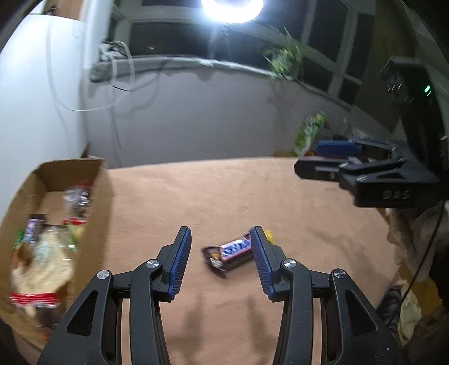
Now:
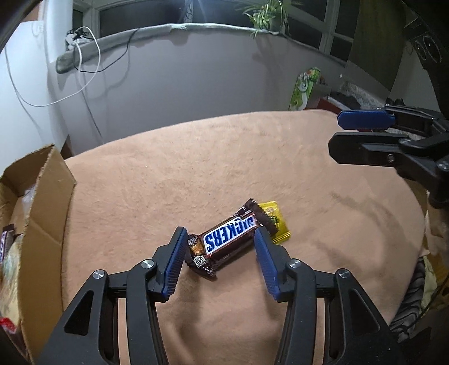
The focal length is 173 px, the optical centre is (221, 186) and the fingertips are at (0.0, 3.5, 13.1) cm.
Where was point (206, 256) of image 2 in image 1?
[222, 260]
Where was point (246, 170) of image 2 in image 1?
[252, 206]
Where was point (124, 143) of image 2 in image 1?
[158, 170]
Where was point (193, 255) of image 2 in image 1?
[212, 259]
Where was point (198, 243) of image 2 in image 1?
[216, 252]
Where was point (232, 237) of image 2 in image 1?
[240, 250]
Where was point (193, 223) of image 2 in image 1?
[213, 239]
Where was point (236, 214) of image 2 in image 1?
[243, 236]
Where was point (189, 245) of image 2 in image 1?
[210, 253]
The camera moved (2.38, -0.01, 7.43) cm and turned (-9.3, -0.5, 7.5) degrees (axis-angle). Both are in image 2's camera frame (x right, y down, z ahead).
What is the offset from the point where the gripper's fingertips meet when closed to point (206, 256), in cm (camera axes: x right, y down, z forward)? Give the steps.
Same point in image 1: (222, 260)
Lens distortion: too large to triangulate
Depth: about 12.3 cm
Right of the camera: about -1.1 cm
Down from the camera: about 5.3 cm
Offset = (right, down, depth) - fingertips = (-1.1, 5.3, 12.3) - (0.0, 3.5, 13.1) = (-1.1, 1.8, -0.8) cm
Between the fingers? maybe
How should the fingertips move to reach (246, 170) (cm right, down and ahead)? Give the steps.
Same point in image 1: (252, 206)
Lens distortion: small
With the camera's turn undone = (252, 206) rotated by (9.3, 0.5, -7.5) degrees = (254, 174)
Parallax in x = 254 - 246 = 8 px, too small to triangulate
Depth: about 20.7 cm
Right of the camera = (x - centre x) * depth / focal length = (246 - 221) * 20.7 / 173 = 3.0 cm
Down from the camera = (y - centre y) * depth / focal length = (170 - 186) * 20.7 / 173 = -1.9 cm
Offset = (right, down, depth) - fingertips = (3.0, -1.9, 20.7) - (0.0, 3.5, 13.1) = (3.0, -5.4, 7.6) cm
Between the fingers? no
